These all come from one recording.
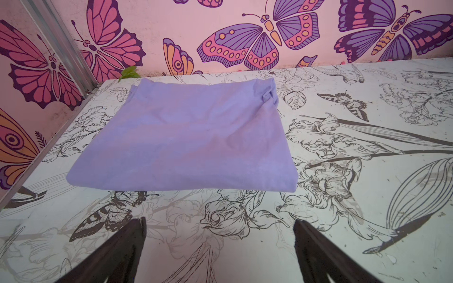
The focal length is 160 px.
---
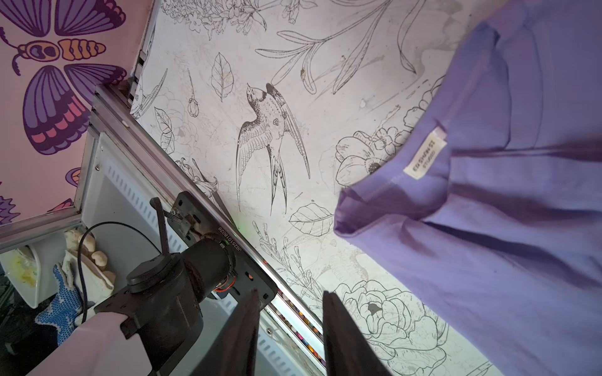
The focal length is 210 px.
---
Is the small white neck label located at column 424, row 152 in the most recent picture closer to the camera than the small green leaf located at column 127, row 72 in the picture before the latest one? Yes.
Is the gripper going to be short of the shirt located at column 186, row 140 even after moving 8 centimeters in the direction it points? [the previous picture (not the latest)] Yes.
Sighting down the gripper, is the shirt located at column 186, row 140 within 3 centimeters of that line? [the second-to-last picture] No.
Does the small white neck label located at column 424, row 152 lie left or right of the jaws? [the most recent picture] Right.
